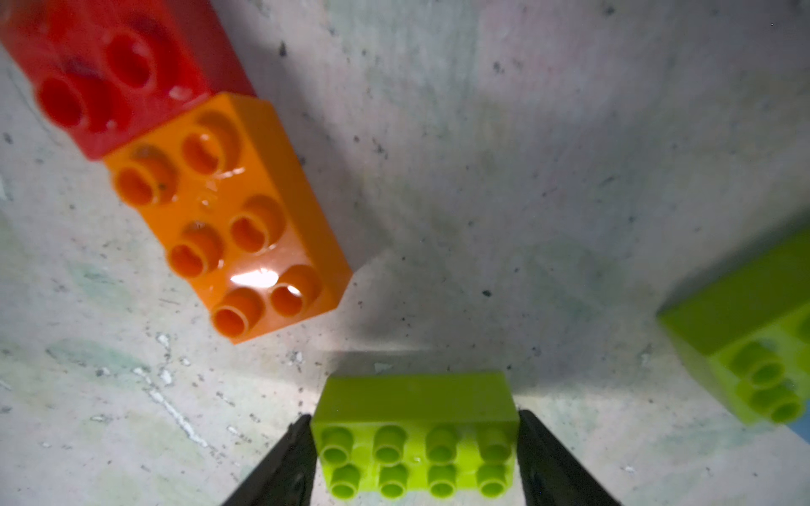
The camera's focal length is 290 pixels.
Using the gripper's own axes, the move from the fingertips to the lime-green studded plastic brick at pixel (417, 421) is 0 cm right, 1 cm up and 1 cm back.
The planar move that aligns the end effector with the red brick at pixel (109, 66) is 5 cm left and 9 cm up.
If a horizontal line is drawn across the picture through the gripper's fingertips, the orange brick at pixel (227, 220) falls above it.
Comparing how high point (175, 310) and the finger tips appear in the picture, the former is higher.
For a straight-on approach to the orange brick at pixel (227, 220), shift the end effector 4 cm left and 7 cm up.
